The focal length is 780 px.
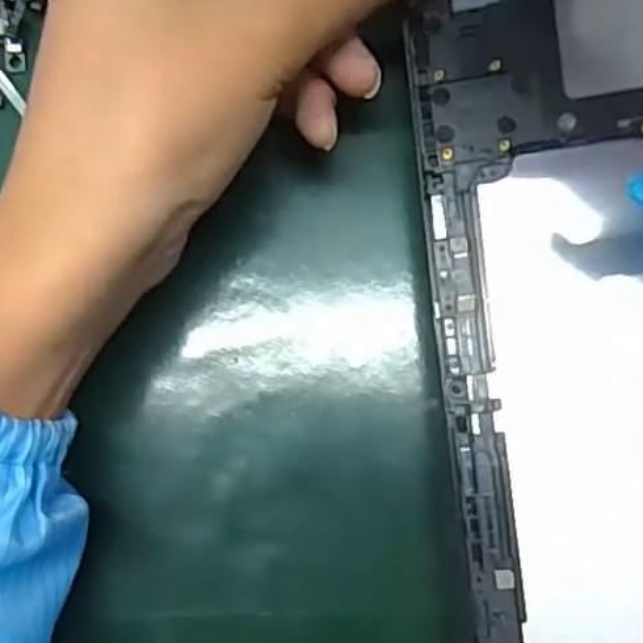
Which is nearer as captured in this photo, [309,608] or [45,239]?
[45,239]

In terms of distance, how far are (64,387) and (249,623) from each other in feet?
0.313

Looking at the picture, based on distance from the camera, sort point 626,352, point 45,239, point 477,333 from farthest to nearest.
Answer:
point 626,352 > point 477,333 > point 45,239

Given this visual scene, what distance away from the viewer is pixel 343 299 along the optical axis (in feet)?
0.814

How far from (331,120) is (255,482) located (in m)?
0.107

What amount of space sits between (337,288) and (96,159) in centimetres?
9.5

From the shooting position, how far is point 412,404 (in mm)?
244

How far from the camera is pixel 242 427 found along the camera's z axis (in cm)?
24.3

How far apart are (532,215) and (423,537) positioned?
0.105m

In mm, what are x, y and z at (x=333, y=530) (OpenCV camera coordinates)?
(4, 65, 240)

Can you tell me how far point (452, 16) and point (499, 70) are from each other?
0.020 m

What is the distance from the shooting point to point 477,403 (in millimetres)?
218

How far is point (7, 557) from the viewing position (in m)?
0.181

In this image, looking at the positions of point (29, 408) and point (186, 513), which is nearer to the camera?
point (29, 408)

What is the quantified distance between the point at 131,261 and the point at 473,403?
9.8 cm

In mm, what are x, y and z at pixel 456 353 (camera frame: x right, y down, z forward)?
(35, 10, 220)

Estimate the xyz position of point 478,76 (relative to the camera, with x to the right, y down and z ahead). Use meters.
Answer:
(0.040, -0.064, 0.229)

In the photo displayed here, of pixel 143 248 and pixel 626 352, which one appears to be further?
pixel 626 352

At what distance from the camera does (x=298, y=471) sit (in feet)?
0.792

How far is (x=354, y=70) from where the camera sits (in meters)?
0.225

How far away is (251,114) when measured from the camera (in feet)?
0.652

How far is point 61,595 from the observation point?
8.39 inches

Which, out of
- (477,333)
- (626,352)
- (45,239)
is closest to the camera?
(45,239)
